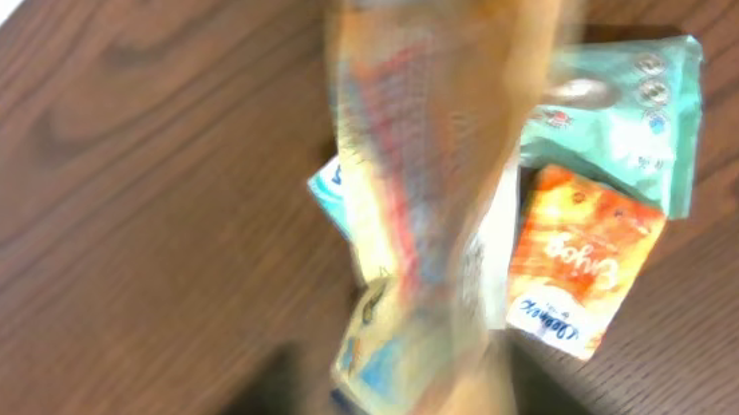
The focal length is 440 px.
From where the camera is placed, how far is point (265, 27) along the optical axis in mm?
245

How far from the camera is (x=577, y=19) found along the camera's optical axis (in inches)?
8.13

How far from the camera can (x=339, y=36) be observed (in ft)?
0.76

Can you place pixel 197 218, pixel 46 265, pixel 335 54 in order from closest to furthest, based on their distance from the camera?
pixel 335 54 < pixel 197 218 < pixel 46 265

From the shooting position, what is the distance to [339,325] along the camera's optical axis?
241 millimetres

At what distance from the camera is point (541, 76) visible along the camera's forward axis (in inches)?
7.65

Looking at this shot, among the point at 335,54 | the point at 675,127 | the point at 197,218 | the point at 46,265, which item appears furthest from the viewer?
the point at 46,265

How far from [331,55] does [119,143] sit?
0.14 meters

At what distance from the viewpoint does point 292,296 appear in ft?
0.81

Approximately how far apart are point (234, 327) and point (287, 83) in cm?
14.3

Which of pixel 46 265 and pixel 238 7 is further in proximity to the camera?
pixel 46 265

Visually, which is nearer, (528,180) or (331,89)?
(528,180)

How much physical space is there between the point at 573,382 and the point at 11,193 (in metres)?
0.36

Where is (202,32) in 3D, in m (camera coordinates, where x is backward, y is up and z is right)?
(-0.255, 0.100, -0.096)

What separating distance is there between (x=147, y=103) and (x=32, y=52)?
0.295 feet

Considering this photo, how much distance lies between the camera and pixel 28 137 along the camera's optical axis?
286 millimetres

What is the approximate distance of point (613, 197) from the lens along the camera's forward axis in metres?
0.18

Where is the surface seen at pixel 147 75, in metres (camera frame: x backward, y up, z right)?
(-0.264, 0.078, -0.131)

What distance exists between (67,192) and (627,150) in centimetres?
31.7

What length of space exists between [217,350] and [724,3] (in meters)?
0.32

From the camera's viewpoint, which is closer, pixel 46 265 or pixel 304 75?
pixel 304 75

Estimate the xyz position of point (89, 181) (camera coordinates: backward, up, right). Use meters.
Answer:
(-0.277, 0.016, -0.174)

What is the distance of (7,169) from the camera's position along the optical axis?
0.956 ft
